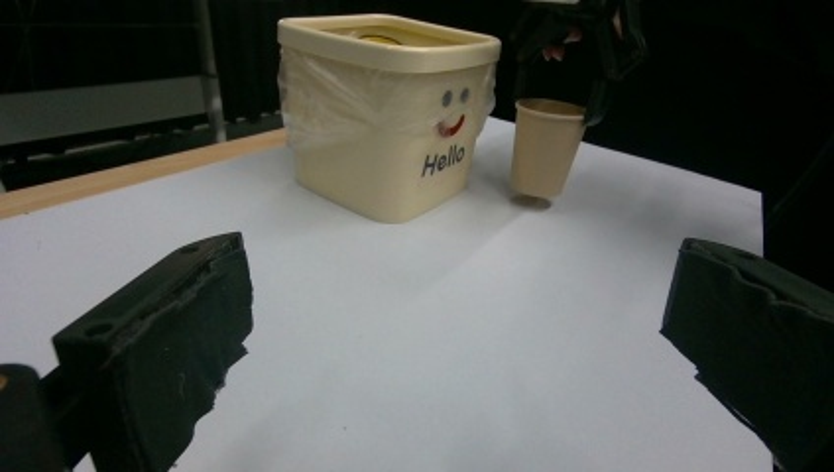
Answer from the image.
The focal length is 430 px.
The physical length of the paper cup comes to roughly 98 mm.
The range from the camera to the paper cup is 379 mm.
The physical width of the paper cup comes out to 56 mm.
